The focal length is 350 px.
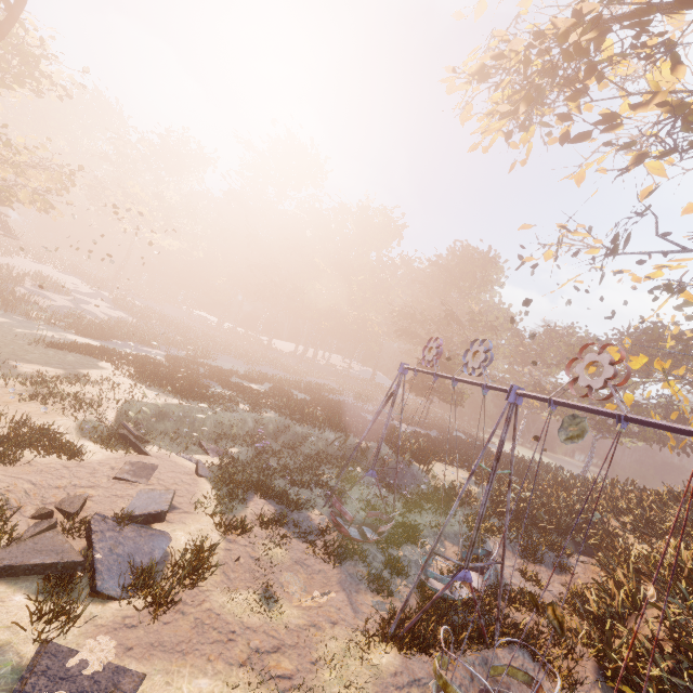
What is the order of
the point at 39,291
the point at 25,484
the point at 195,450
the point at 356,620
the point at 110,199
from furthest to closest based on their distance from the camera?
the point at 110,199 → the point at 39,291 → the point at 195,450 → the point at 25,484 → the point at 356,620

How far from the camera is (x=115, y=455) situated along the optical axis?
40.2 feet

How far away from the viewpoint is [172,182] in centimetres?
5628

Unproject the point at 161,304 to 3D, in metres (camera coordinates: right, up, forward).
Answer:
(-33.10, 7.47, 62.12)

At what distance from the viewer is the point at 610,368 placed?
636 cm

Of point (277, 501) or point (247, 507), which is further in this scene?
point (277, 501)

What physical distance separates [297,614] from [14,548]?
577cm

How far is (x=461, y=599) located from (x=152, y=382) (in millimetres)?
18145

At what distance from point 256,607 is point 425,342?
43.0m

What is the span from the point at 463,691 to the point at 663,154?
18492 millimetres

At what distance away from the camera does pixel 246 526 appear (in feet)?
32.3

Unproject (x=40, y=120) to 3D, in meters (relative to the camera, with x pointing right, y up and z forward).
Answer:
(-59.09, 43.61, 66.94)

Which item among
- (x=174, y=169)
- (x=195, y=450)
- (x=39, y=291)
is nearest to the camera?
(x=195, y=450)

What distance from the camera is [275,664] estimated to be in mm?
6254

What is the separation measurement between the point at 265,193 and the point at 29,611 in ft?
237

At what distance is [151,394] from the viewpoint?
17.7m

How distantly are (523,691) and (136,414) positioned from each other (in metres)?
16.0

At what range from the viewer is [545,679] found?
804 cm

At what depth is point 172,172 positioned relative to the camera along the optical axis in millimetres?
53188

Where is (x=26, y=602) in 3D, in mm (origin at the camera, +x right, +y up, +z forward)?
(-5497, -4400, 5953)

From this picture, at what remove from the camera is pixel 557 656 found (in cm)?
873

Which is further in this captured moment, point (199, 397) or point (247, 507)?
point (199, 397)

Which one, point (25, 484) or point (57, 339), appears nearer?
point (25, 484)
